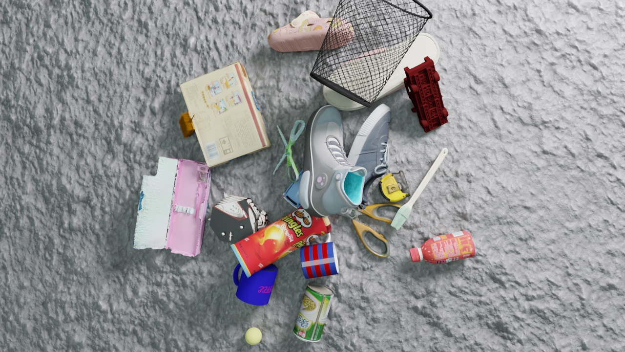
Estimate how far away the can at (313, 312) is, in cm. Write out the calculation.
Edges: (322, 284), (304, 341)
Physical size across the line of sight: about 13.8 cm
Size in pixels = sqrt((322 - 304)^2 + (341 - 284)^2) = 60 px
Focal length: about 450 px
Depth = focal length * physical size / size in pixels = 450 * 13.8 / 60 = 103.5 cm
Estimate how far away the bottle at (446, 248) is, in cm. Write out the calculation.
Edges: (410, 255), (474, 243)
Physical size across the line of sight: about 14.6 cm
Size in pixels = sqrt((474 - 410)^2 + (255 - 243)^2) = 65 px
Depth = focal length * physical size / size in pixels = 450 * 14.6 / 65 = 101.1 cm
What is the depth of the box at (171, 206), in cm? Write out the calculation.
Edges: (185, 159), (172, 252)
Physical size across the line of sight: about 22.7 cm
Size in pixels = sqrt((185 - 172)^2 + (252 - 159)^2) = 94 px
Depth = focal length * physical size / size in pixels = 450 * 22.7 / 94 = 108.7 cm
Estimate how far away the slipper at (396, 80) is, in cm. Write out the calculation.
Edges: (329, 103), (438, 44)
Physical size across the line of sight: about 27.9 cm
Size in pixels = sqrt((438 - 329)^2 + (103 - 44)^2) = 124 px
Depth = focal length * physical size / size in pixels = 450 * 27.9 / 124 = 101.2 cm
